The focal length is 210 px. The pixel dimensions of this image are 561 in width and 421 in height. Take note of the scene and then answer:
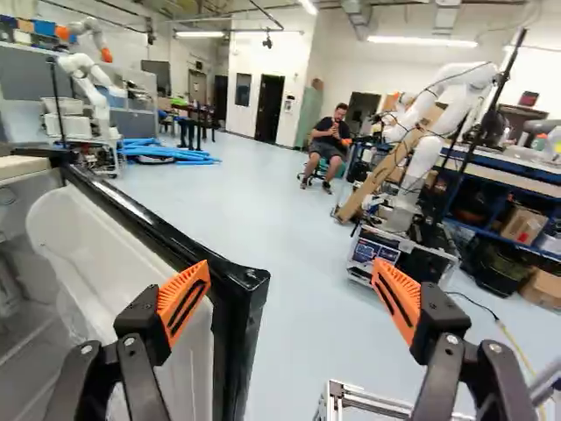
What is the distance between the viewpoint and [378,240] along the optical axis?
1.30m

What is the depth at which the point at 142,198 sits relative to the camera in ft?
6.71

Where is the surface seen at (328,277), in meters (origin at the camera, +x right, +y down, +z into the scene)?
(0.280, 0.420, 1.504)

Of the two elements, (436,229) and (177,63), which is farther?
(177,63)

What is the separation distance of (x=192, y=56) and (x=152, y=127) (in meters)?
5.01

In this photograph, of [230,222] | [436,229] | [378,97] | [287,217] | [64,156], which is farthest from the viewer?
[378,97]

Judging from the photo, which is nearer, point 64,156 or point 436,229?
point 64,156

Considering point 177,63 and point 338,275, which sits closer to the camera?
point 338,275

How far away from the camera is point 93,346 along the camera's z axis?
10.3 cm

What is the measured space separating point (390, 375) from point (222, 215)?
1747 mm

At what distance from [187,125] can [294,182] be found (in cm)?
233.1

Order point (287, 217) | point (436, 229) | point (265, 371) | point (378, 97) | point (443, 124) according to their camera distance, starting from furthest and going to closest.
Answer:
point (378, 97) > point (287, 217) > point (436, 229) > point (443, 124) > point (265, 371)

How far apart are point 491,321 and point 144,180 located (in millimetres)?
3453

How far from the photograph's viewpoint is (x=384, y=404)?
0.34 m

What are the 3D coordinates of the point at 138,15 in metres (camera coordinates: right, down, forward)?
(-4.191, -5.647, 5.547)

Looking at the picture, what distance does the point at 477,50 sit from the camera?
4.39m

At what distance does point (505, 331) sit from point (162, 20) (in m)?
9.48

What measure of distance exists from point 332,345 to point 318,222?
4.642ft

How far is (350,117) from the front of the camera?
6680 mm

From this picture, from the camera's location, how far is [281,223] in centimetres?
213.9

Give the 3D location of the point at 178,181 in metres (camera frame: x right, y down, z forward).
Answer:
(-1.392, -0.466, 2.618)

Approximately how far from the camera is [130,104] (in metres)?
3.05

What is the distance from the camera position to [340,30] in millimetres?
5732
